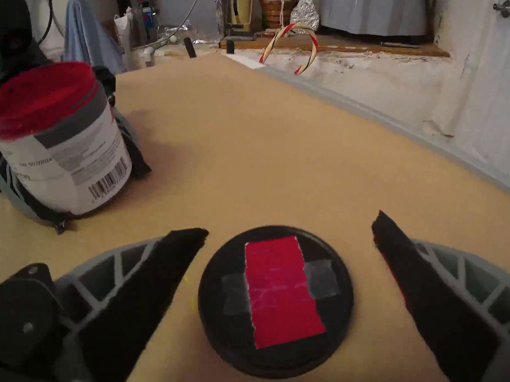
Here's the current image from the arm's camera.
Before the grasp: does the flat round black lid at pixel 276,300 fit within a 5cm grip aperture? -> no
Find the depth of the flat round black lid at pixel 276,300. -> 11.8cm
